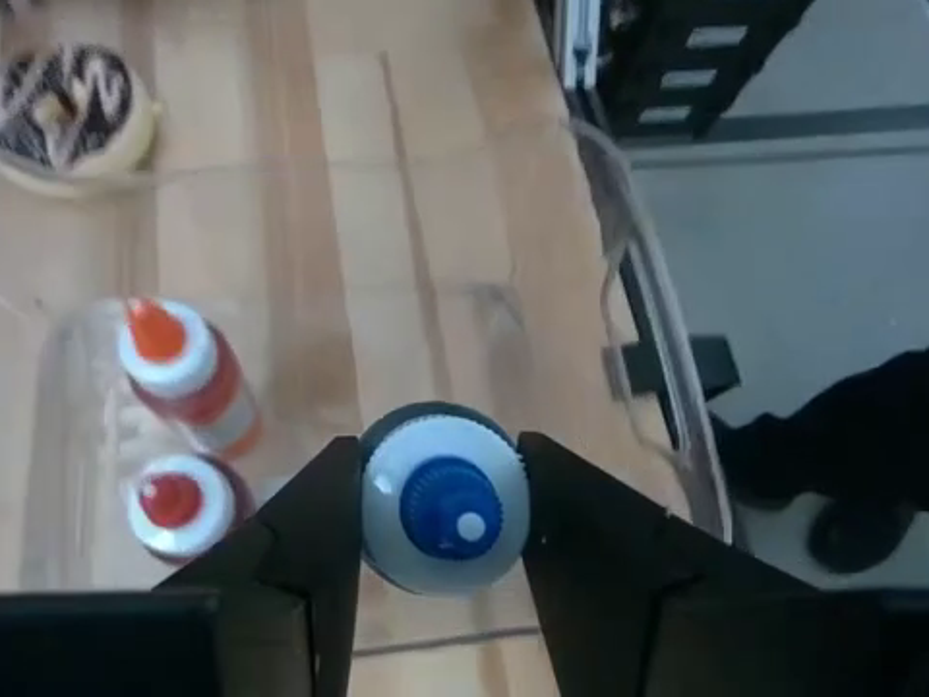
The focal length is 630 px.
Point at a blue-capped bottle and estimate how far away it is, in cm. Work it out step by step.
Pixel: (446, 486)
Opposite edges: (446, 403), (446, 593)
Span in the image = 593 − 403 = 190 px
Real span ≈ 2.8 cm
Distance = focal length × real span / span in the image = 630 × 2.8 / 190 = 9.3 cm
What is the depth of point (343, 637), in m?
0.079
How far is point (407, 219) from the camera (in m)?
0.330
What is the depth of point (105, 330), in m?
0.298
